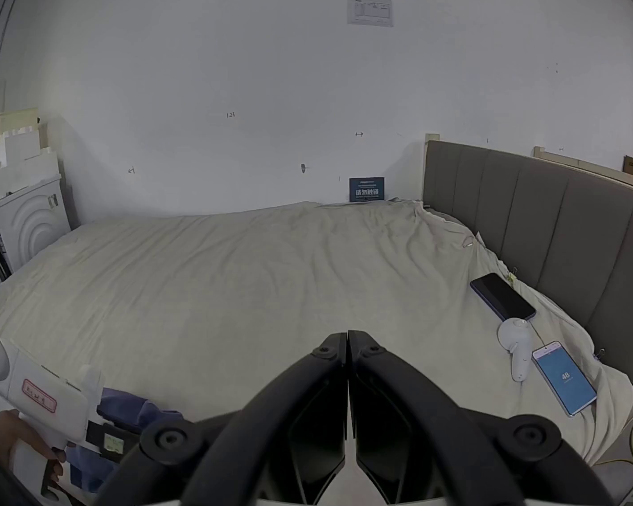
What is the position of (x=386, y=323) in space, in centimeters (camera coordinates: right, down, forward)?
(13.2, 13.9, 47.2)

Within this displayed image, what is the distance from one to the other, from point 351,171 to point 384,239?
54.5cm

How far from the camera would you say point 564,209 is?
33.3cm

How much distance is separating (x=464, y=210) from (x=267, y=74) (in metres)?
1.032

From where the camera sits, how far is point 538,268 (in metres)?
0.419

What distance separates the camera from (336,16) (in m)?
0.824

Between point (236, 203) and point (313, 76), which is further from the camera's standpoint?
point (236, 203)

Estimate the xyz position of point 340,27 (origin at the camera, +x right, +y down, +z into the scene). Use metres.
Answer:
(0.072, -1.036, 0.853)

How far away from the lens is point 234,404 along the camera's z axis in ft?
1.124

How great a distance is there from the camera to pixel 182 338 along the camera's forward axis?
460 millimetres

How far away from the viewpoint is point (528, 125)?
1015 mm

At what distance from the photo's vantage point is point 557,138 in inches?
40.43

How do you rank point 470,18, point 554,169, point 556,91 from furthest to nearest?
point 556,91 → point 470,18 → point 554,169

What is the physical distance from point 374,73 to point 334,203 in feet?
2.223

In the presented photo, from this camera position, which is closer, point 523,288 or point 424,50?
point 523,288

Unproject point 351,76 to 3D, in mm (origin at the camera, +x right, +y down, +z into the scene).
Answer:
(140, -812, 970)

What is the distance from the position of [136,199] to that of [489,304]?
165.3 centimetres

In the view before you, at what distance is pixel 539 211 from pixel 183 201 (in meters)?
1.473

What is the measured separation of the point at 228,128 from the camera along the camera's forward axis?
1077mm

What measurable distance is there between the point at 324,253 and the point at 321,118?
0.700m

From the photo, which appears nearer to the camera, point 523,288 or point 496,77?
point 523,288

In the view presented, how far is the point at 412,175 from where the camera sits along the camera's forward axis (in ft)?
3.891

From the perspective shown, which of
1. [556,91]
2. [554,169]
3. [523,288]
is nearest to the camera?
[554,169]
